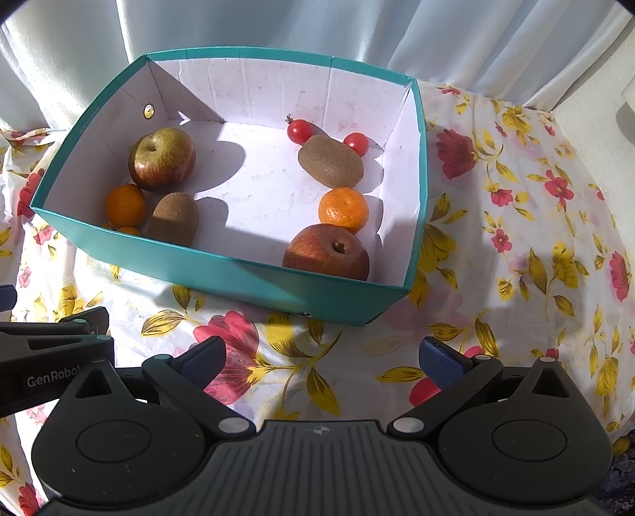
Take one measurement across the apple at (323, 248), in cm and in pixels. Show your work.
Actual size ≈ 5.9 cm
Opposite edges: (290, 242), (368, 256)
Size in pixels = √((368 - 290)² + (256 - 242)²) = 79 px
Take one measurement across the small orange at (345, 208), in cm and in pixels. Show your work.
Actual size ≈ 4.4 cm
Opposite edges: (321, 200), (368, 216)
Size in pixels = √((368 - 321)² + (216 - 200)²) = 50 px
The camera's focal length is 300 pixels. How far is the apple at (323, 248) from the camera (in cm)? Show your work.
Depth = focal length · actual size / size in pixels = 300 · 5.9 / 79 = 22.4 cm
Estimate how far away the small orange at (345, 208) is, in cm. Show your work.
Depth = focal length · actual size / size in pixels = 300 · 4.4 / 50 = 26.4 cm
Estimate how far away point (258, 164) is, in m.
0.294
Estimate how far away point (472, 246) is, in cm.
28.5
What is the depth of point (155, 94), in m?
0.264
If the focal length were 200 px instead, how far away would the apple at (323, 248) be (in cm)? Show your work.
Depth = focal length · actual size / size in pixels = 200 · 5.9 / 79 = 14.9 cm
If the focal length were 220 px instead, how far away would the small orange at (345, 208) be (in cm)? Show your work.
Depth = focal length · actual size / size in pixels = 220 · 4.4 / 50 = 19.4 cm
